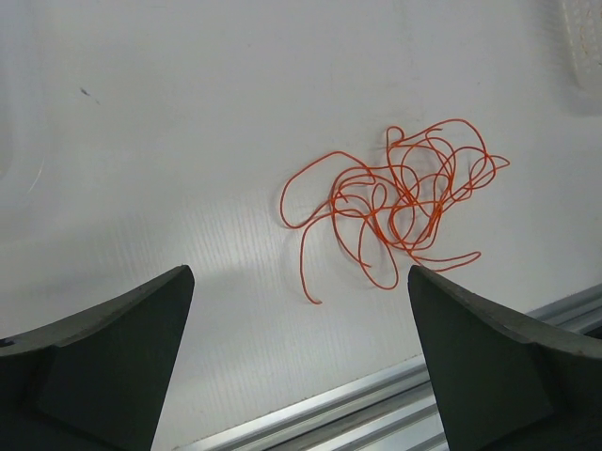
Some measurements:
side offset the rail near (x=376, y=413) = 8.0 cm to the right
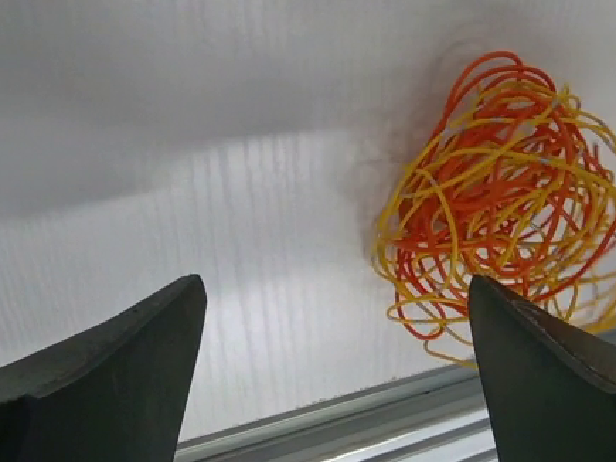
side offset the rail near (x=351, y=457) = 1.6 cm to the right
